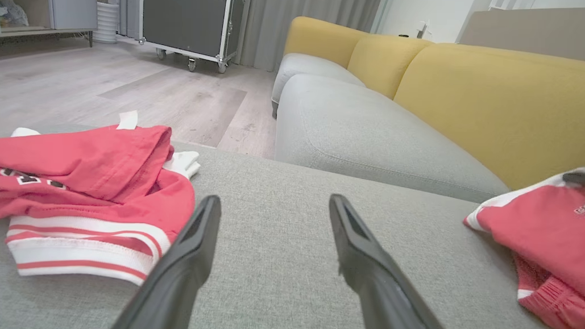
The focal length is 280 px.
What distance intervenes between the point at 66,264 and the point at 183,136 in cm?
119.4

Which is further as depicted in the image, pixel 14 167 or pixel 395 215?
pixel 395 215

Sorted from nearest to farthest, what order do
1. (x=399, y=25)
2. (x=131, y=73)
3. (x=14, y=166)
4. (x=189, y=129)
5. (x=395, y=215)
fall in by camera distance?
(x=14, y=166) < (x=395, y=215) < (x=189, y=129) < (x=131, y=73) < (x=399, y=25)

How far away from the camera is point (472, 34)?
5.357ft

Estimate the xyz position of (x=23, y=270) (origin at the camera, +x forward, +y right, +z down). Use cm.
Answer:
(14.6, -16.0, 6.3)

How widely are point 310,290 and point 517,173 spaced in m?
0.815

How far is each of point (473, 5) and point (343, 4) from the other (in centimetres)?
194.2

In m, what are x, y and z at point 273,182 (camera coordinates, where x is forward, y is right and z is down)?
(0.342, -0.024, 0.022)

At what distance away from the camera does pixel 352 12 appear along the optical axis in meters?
3.340

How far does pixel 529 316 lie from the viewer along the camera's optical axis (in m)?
0.240

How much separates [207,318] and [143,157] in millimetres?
154

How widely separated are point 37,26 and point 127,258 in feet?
8.551

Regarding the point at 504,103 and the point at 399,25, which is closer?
the point at 504,103

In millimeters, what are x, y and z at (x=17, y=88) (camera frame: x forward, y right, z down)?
(1262, -1362, -384)

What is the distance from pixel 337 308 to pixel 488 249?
22.9 cm

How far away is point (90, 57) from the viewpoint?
205.2cm

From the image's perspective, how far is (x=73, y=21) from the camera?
204.9cm

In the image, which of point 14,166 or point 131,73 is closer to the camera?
point 14,166

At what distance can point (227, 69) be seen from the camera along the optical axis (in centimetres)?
289.2

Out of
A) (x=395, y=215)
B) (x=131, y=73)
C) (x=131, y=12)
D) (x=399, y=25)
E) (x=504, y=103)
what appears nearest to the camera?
(x=395, y=215)

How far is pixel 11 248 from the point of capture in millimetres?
149

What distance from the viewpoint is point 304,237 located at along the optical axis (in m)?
0.257

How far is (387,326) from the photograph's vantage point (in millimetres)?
68
